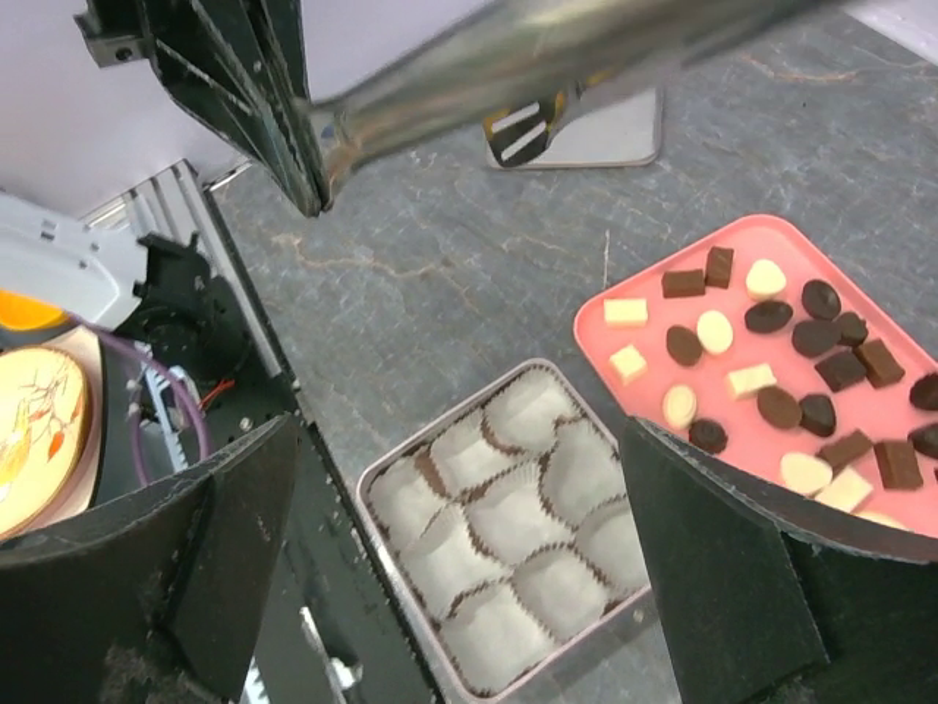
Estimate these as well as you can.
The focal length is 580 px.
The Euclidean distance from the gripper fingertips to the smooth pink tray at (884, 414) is 43 centimeters.
